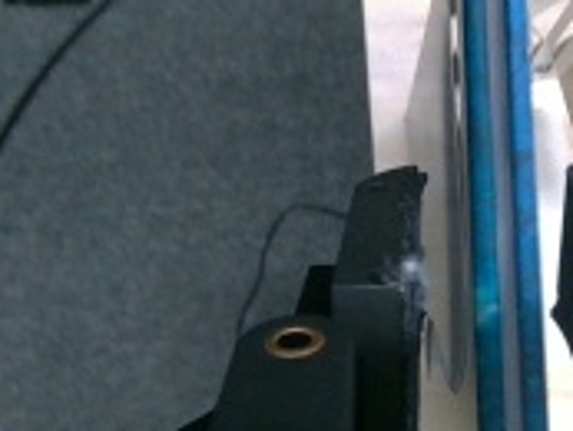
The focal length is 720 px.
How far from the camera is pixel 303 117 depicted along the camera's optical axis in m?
1.046

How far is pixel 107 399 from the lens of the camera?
3.281 feet

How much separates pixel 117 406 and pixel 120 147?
34.6cm

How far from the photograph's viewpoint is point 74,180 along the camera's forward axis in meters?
1.054

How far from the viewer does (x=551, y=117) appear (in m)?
0.367

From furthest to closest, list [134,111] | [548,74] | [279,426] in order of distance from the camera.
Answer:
[134,111] → [548,74] → [279,426]

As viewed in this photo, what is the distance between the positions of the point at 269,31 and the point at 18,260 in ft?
1.523

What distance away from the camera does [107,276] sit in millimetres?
1028

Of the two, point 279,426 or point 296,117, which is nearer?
point 279,426

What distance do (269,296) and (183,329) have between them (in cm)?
12.0

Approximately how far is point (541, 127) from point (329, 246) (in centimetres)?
65.6

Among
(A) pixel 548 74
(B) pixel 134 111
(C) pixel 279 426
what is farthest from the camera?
(B) pixel 134 111

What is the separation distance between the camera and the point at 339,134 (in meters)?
1.038

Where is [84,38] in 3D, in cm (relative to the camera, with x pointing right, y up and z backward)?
(-28.2, 25.6, -109.0)

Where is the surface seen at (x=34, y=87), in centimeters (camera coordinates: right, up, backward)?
(-34.4, 18.1, -108.3)

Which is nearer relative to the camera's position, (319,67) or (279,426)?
(279,426)

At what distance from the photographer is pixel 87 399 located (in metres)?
1.003

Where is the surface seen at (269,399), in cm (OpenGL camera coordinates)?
(-0.1, -1.6, -6.6)

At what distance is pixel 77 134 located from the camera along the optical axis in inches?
41.96

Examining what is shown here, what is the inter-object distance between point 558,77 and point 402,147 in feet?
0.292

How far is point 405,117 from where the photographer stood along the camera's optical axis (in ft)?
1.202

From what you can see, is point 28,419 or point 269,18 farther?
point 269,18

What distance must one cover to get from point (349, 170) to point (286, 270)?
0.165 m
